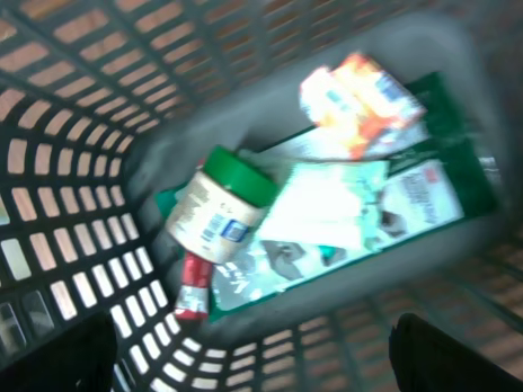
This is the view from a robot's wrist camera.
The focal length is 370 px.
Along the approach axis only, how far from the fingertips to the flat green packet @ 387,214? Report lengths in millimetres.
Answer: around 232 millimetres
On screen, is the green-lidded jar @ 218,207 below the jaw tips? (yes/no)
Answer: no
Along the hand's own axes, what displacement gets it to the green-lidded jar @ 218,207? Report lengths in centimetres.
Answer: left: 2.4 centimetres; down: 5.6 centimetres; forward: 18.2 centimetres
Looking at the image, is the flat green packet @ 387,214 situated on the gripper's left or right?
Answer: right
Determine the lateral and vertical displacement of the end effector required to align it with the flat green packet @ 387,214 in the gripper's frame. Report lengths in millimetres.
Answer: right: 128 millimetres; down: 88 millimetres
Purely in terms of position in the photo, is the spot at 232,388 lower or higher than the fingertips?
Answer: lower
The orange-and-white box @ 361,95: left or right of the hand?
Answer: right
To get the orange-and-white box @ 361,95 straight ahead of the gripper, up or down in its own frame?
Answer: up
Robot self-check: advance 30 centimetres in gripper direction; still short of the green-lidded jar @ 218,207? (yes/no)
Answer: no
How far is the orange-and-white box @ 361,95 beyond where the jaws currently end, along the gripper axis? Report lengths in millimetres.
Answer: around 233 millimetres
